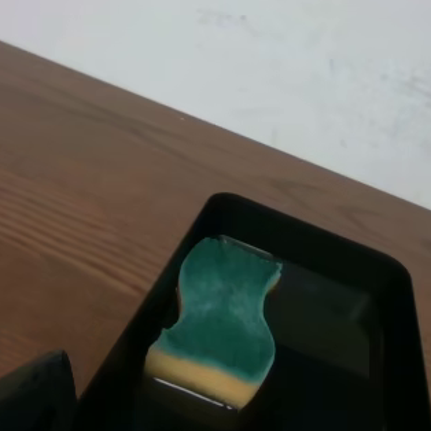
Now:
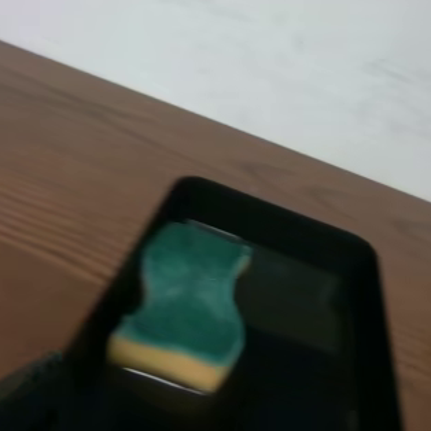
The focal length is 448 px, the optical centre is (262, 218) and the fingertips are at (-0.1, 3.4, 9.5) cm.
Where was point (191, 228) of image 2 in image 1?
[225, 244]
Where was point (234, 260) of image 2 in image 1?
[266, 277]
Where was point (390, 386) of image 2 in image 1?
[422, 409]
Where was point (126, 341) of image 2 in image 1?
[162, 353]
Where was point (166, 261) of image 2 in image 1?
[200, 276]
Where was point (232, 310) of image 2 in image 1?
[264, 327]
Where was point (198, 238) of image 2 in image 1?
[231, 254]
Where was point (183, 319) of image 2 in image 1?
[217, 334]
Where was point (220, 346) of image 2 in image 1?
[252, 363]
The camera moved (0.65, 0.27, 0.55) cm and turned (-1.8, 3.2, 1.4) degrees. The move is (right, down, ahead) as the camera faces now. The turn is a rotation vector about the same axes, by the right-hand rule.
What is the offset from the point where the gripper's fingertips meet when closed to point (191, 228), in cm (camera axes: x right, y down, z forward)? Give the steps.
Match in image 1: (225, 244)
Lens distortion: small
Corrected for the turn = (225, 244) rotated by (1.8, -3.2, -1.4) degrees = (200, 231)
Disparity in x = 200 - 191 = 9 px, too small to triangulate
Depth ≈ 33.7 cm
Right of the camera = (x - centre x) * depth / focal length = (191 - 262) * 33.7 / 448 = -5.3 cm
Down from the camera = (y - centre y) * depth / focal length = (228 - 218) * 33.7 / 448 = 0.8 cm
Offset = (right, down, depth) - fingertips = (-5.3, 0.8, 33.7) - (-0.1, 3.4, 9.5) = (-5.2, -2.6, 24.2) cm
Would closing now pinch that exact spot? no
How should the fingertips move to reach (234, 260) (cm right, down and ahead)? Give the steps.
Match in image 1: (266, 277)
Lens distortion: small
Corrected for the turn = (266, 277) rotated by (1.8, -3.2, -1.4) degrees = (242, 263)
Disparity in x = 242 - 234 = 8 px, too small to triangulate
Depth ≈ 32.8 cm
Right of the camera = (x - centre x) * depth / focal length = (234 - 262) * 32.8 / 448 = -2.0 cm
Down from the camera = (y - centre y) * depth / focal length = (260 - 218) * 32.8 / 448 = 3.1 cm
Offset = (right, down, depth) - fingertips = (-2.0, 3.1, 32.8) - (-0.1, 3.4, 9.5) = (-1.9, -0.3, 23.3) cm
Would closing now pinch that exact spot? no
